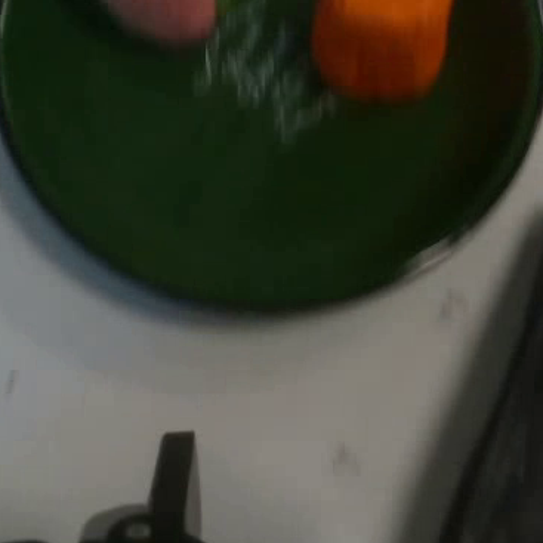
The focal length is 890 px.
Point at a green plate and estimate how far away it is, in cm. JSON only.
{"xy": [207, 169], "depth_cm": 37.3}
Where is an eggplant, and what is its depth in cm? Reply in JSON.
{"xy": [511, 527], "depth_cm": 30.4}
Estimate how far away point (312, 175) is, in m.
0.37
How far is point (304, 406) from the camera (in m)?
0.35
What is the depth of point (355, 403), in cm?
34.7
